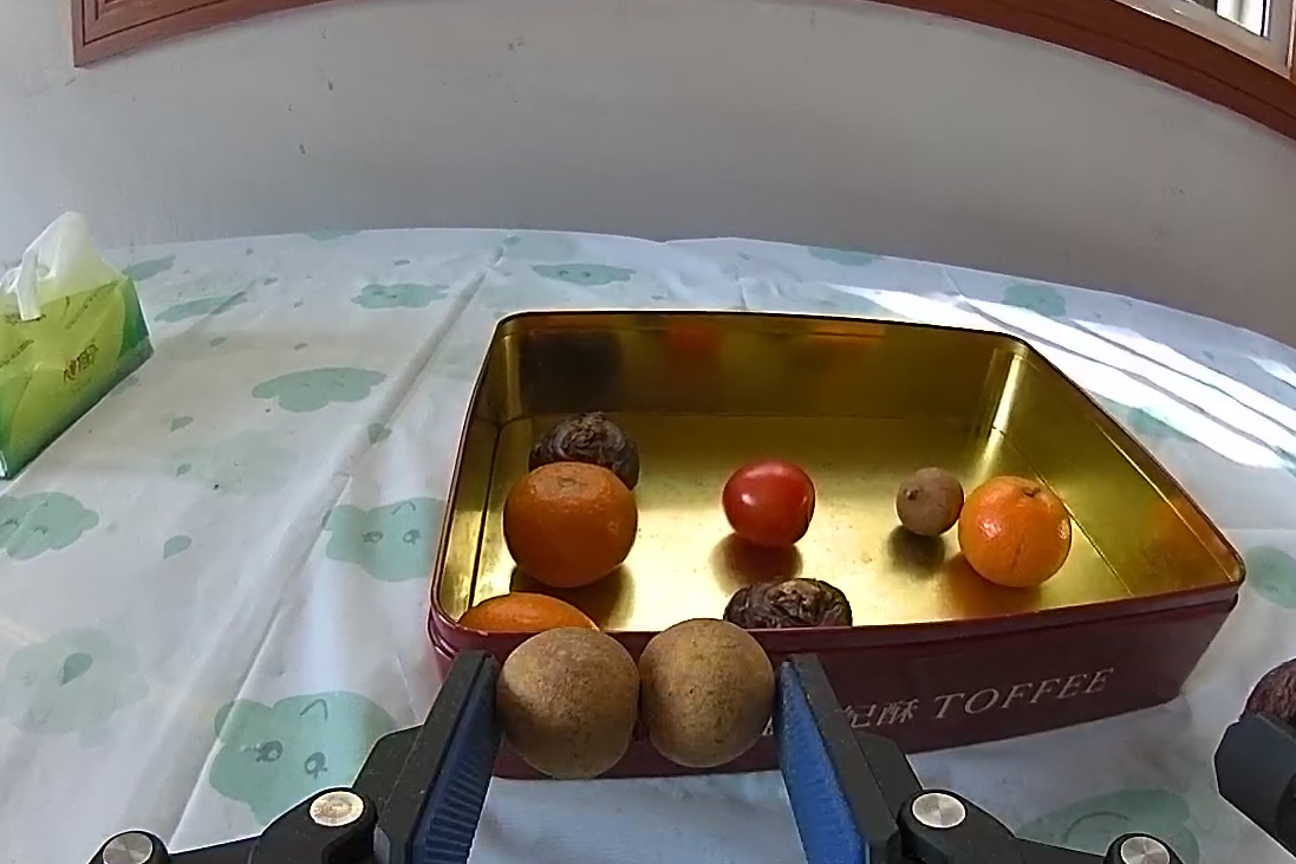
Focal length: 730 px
Q: To reach the green tissue pack in this image, which way should the small brown fruit at 705,701 go vertically?
A: Up
Q: For grasp planning: is the width of the small brown fruit at 705,701 more than 0.01m? (yes/no)
A: Yes
Q: What horizontal direction, left or right, takes the dark wrinkled fruit at 581,440 to the green tissue pack in this picture?
A: Left
Q: If the fingers spread to 0.075m, is the red tomato at 772,493 too wide for them? (yes/no)
A: No
Q: So in this shot, is the red tomato at 772,493 right or left of the green tissue pack?
A: Right
Q: Which way does the small brown fruit at 705,701 need to move relative to the camera to reach the dark wrinkled fruit at 581,440, farther or closer?
A: Farther
Q: Locate the green tissue pack first; is the small brown fruit at 705,701 on its left or right side in the image?
A: Right
Q: in terms of distance from the camera, is the small brown fruit at 705,701 farther or closer than the red tomato at 772,493?
A: Closer
